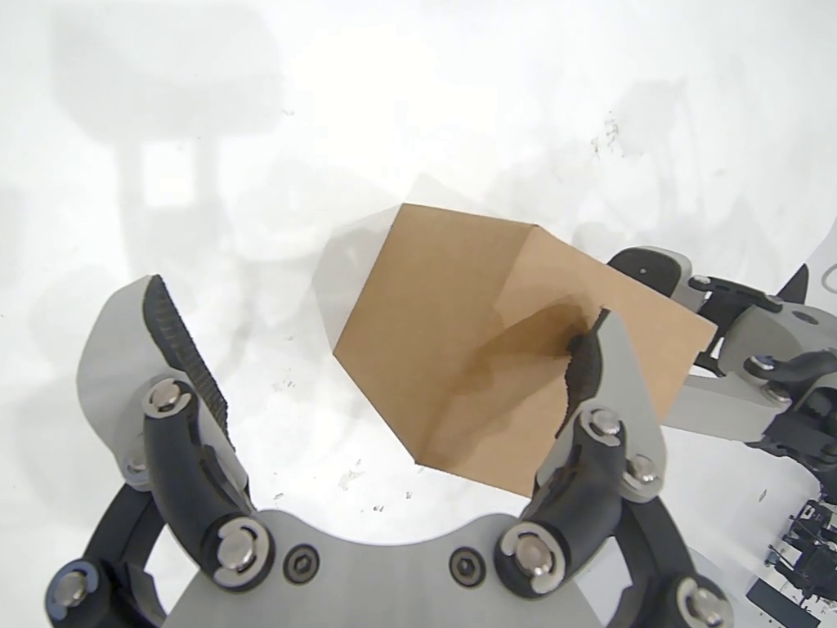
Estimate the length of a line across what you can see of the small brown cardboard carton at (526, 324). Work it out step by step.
Physical size: about 8.1 cm
Edges: (445, 470), (570, 246)
Size in pixels = sqrt((570 - 445)^2 + (470 - 246)^2) = 257 px
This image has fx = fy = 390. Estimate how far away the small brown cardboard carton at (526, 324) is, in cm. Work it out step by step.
Depth = focal length * physical size / size in pixels = 390 * 8.1 / 257 = 12.3 cm
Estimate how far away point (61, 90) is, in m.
0.117
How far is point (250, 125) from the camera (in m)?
0.144
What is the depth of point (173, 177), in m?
0.138
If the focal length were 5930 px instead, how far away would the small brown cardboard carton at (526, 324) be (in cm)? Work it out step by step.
Depth = focal length * physical size / size in pixels = 5930 * 8.1 / 257 = 186.9 cm
